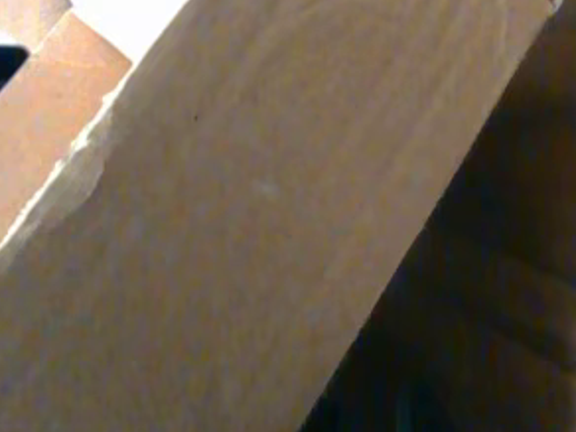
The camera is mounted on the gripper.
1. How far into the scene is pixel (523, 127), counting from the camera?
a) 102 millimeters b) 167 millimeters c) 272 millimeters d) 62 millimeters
a
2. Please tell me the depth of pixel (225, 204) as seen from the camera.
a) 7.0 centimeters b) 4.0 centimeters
a
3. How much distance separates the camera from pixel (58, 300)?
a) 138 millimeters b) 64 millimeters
b
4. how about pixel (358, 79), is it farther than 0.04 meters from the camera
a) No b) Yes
b
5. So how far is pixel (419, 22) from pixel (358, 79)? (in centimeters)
1.1 centimeters
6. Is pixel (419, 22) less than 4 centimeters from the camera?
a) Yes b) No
b
